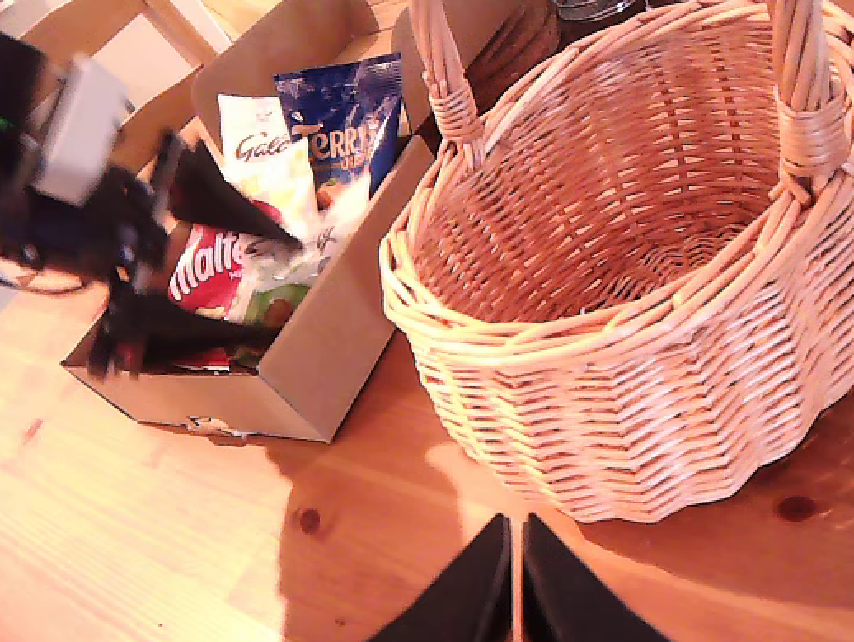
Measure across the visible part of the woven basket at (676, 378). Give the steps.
True size: about 22.7 cm
Edge pixels: (644, 12), (644, 522)
Apparent size = 522 - 12 = 510 px
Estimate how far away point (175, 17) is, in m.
0.977
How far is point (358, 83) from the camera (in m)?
0.493
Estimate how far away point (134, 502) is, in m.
0.486
